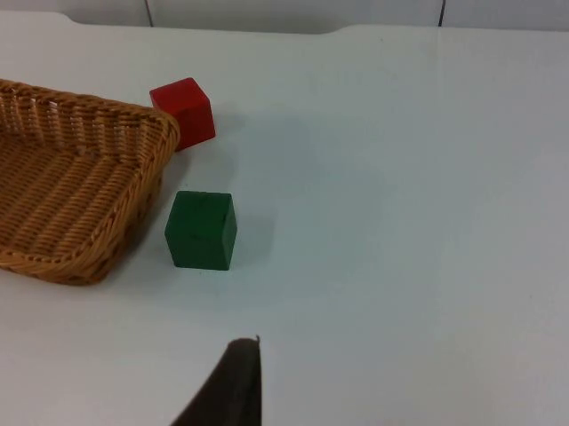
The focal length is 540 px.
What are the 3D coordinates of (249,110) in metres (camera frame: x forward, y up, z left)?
(0.619, 0.135, 0.039)

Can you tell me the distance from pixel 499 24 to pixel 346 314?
48.0 cm

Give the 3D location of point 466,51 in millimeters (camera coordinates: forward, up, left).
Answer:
(676, 220, -226)

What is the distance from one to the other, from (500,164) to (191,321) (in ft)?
1.112

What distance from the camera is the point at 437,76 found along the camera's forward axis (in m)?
0.645

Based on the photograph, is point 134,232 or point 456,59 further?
point 456,59

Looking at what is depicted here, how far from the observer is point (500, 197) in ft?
1.697

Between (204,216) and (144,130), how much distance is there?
13.0 centimetres

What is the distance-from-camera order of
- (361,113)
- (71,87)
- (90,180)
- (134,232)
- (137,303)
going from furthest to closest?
1. (71,87)
2. (361,113)
3. (90,180)
4. (134,232)
5. (137,303)

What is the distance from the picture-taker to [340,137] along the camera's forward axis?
58.3 centimetres

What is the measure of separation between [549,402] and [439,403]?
77mm

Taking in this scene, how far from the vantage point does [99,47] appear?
71.6 cm

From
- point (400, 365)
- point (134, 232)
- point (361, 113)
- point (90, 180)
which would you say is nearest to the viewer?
point (400, 365)

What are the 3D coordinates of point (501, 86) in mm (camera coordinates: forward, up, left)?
(627, 163, -251)

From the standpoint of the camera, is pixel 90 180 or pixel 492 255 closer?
pixel 492 255

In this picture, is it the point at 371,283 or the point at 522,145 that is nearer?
the point at 371,283

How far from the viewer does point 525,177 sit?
0.532 meters

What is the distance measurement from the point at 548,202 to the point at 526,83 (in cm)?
18.9

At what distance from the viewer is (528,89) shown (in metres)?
0.621

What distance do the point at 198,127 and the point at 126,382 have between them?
275mm

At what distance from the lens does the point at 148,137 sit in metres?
0.523

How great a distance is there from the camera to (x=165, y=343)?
1.421ft

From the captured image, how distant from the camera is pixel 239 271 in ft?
1.558
